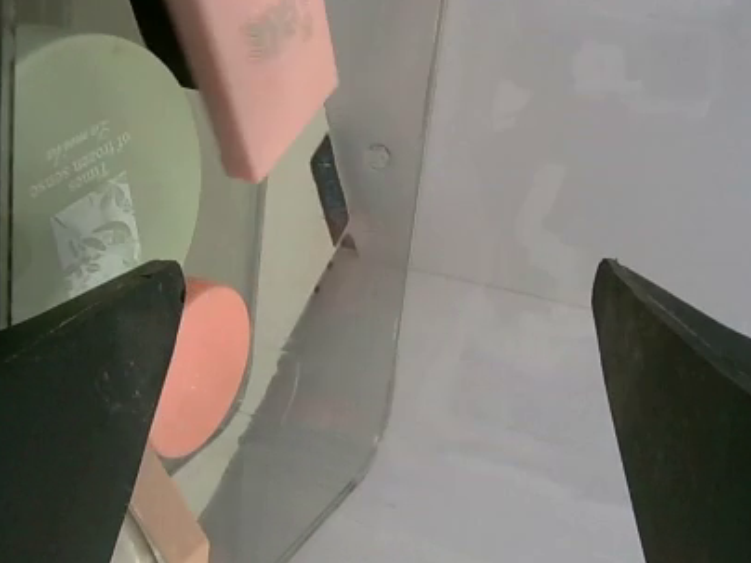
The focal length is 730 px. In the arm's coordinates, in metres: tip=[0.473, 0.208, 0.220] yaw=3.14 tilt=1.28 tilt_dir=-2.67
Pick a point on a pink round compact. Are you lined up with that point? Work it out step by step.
Pink round compact: at (201, 366)
Going straight down, the gripper lands at: (140, 230)
Offset right in the picture ≈ 0.033 m
Offset up in the picture ≈ -0.067 m
Picture right, in the arm's axes = (cos(yaw), sin(yaw)) = (cos(3.14), sin(3.14)) = (-1.000, 0.002)
Picture up, in the arm's axes = (-sin(yaw), cos(yaw)) = (-0.002, -1.000)
Move = offset right · picture right + offset up · picture up = 0.033 · (-1.000, 0.002) + (-0.067) · (-0.002, -1.000) = (-0.033, 0.067) m
Target = tip + move = (0.473, 0.208) + (-0.033, 0.067) = (0.440, 0.275) m
Length of the move = √((-0.033)² + 0.067²) = 0.075 m
Lined up (within 0.02 m)? 0.075 ≥ 0.02, so no
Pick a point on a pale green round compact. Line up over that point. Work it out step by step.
Pale green round compact: at (99, 175)
Going straight down, the gripper lands at: (140, 230)
Offset right in the picture ≈ -0.009 m
Offset up in the picture ≈ 0.018 m
Picture right, in the arm's axes = (cos(yaw), sin(yaw)) = (cos(3.14), sin(3.14)) = (-1.000, 0.002)
Picture up, in the arm's axes = (-sin(yaw), cos(yaw)) = (-0.002, -1.000)
Move = offset right · picture right + offset up · picture up = -0.009 · (-1.000, 0.002) + 0.018 · (-0.002, -1.000) = (0.009, -0.018) m
Target = tip + move = (0.473, 0.208) + (0.009, -0.018) = (0.482, 0.190) m
Length of the move = √(0.009² + (-0.018)²) = 0.02012 m
Already lined up (within 0.02 m)? 0.02012 ≥ 0.02, so no
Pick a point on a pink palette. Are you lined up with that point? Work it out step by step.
Pink palette: at (246, 13)
Going straight down, the gripper lands at: (140, 230)
Offset right in the picture ≈ 0.046 m
Offset up in the picture ≈ 0.041 m
Picture right, in the arm's axes = (cos(yaw), sin(yaw)) = (cos(3.14), sin(3.14)) = (-1.000, 0.002)
Picture up, in the arm's axes = (-sin(yaw), cos(yaw)) = (-0.002, -1.000)
Move = offset right · picture right + offset up · picture up = 0.046 · (-1.000, 0.002) + 0.041 · (-0.002, -1.000) = (-0.046, -0.041) m
Target = tip + move = (0.473, 0.208) + (-0.046, -0.041) = (0.427, 0.167) m
Length of the move = √((-0.046)² + (-0.041)²) = 0.062 m
Lined up (within 0.02 m)? 0.062 ≥ 0.02, so no
